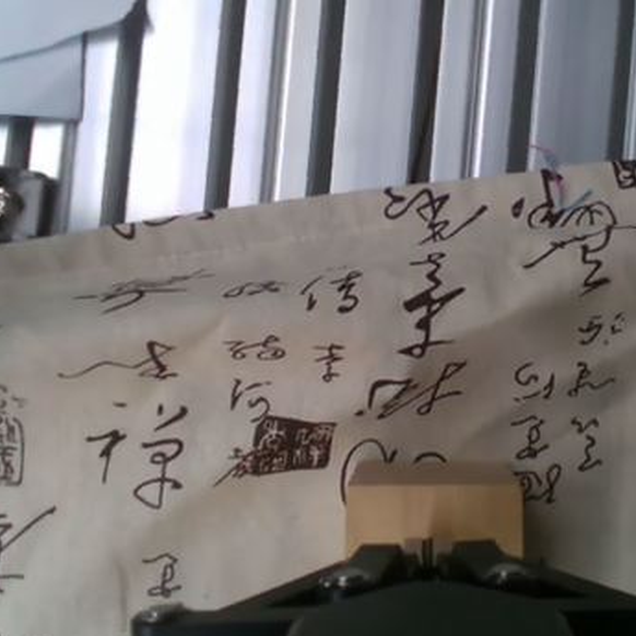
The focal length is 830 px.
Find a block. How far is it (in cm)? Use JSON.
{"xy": [413, 500], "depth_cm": 26.7}
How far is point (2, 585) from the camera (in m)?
0.319
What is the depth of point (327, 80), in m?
0.334
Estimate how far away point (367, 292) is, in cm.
28.3
